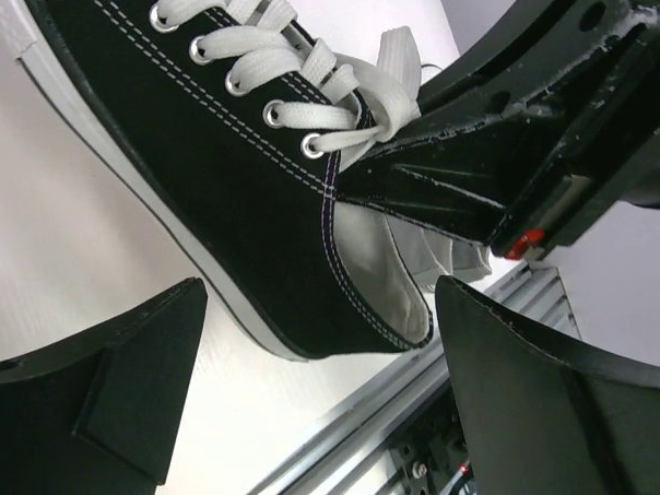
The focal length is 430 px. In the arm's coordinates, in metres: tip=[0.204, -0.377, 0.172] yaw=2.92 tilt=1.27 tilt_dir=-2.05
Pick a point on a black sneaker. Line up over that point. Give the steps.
Black sneaker: pixel (231, 120)
Where the gripper would land: (265, 300)
Gap right in the picture ≈ -0.036 m
Gap up in the picture ≈ 0.055 m
Picture right, in the arm's axes = (cos(yaw), sin(yaw)) = (cos(2.92), sin(2.92)) = (-0.976, 0.220)
Picture up, in the arm's axes = (-sin(yaw), cos(yaw)) = (-0.220, -0.976)
Move = gap right × picture right + gap up × picture up = -0.036 × (-0.976, 0.220) + 0.055 × (-0.220, -0.976) = (0.023, -0.062) m
New position = tip + move = (0.204, -0.377) + (0.023, -0.062) = (0.227, -0.439) m
Distance to move = √(0.023² + (-0.062)²) = 0.066 m
Already lined up (within 0.02 m)? 0.066 ≥ 0.02, so no
